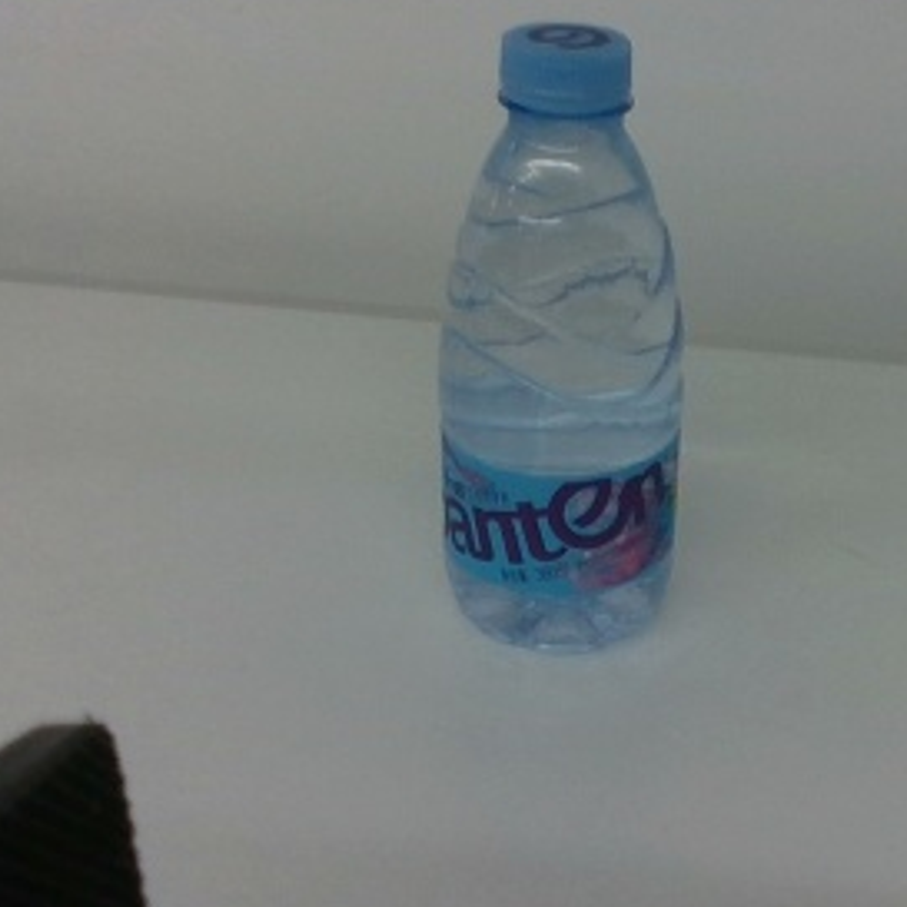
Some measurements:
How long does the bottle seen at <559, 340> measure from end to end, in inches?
6.4
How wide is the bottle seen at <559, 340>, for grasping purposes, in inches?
2.3
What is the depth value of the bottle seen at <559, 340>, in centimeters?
35.7
